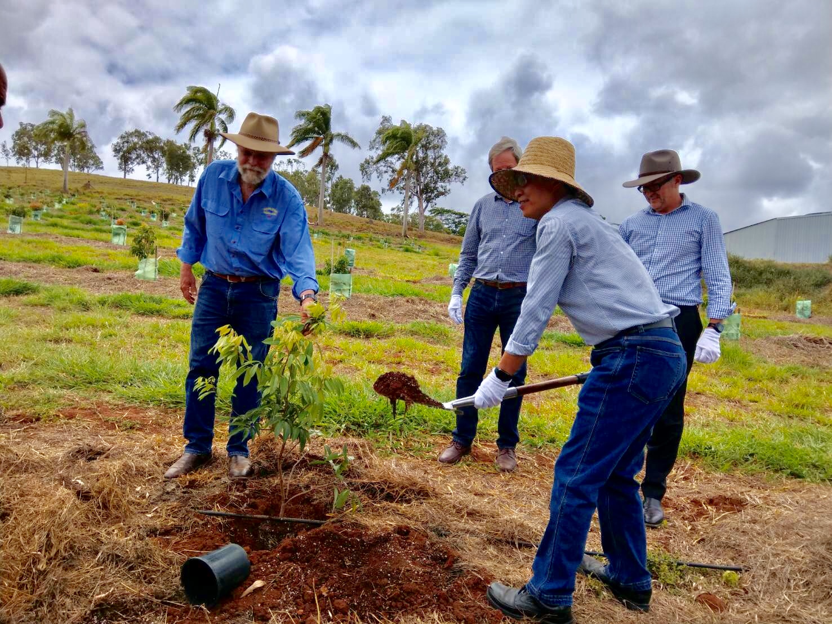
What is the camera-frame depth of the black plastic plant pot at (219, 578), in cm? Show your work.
Edges: (182, 586), (250, 562)
Real size parallel to the image plane ≈ 27.4 cm
Apparent size = √((250 - 182)² + (586 - 562)²) = 72 px
Focal length ≈ 550 px
Distance = focal length · real size / apparent size = 550 · 27.4 / 72 = 209.3 cm
